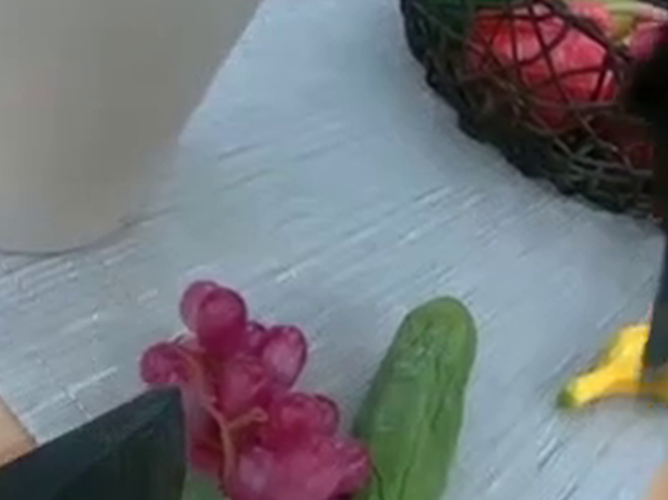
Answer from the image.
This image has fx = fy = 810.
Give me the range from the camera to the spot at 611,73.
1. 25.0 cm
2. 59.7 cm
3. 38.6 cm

3.

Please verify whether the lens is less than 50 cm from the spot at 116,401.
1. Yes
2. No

1.

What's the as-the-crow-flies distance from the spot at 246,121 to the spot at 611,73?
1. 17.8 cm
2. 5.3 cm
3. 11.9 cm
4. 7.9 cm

1.

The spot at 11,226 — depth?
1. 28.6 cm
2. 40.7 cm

1.

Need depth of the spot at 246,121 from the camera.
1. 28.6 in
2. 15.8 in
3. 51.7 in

2.

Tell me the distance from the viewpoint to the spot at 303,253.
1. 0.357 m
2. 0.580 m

1.

